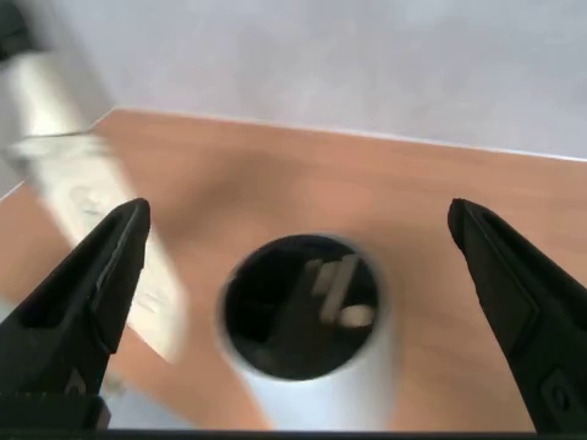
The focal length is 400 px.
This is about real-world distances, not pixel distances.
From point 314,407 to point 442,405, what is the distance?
0.206m

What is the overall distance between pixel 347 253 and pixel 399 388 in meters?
0.209

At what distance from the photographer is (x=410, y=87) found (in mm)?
689

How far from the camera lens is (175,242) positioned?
72.5 centimetres

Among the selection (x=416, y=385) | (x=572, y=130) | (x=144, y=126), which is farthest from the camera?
(x=144, y=126)

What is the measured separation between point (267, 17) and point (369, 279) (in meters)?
0.568

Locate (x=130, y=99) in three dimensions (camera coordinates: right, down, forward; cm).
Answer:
(-47.5, -35.1, 112.6)

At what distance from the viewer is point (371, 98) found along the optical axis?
743mm

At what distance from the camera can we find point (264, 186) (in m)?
0.787

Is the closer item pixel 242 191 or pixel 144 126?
pixel 242 191

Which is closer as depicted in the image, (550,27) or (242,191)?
(550,27)

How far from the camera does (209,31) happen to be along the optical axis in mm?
799

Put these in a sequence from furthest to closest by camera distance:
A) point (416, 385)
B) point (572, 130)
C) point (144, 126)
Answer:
point (144, 126), point (572, 130), point (416, 385)

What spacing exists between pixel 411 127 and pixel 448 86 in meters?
0.109

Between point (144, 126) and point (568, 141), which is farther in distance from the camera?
point (144, 126)

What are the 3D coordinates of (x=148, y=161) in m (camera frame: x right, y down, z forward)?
(-0.355, -0.143, 0.953)

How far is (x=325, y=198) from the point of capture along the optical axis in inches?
28.57

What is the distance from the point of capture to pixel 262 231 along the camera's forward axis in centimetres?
69.9

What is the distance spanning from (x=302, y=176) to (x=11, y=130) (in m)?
0.733

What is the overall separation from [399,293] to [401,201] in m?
0.188

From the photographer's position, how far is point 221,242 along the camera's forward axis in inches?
27.56

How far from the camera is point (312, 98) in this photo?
80.7cm

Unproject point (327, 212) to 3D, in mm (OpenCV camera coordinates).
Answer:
(57, -15, 702)
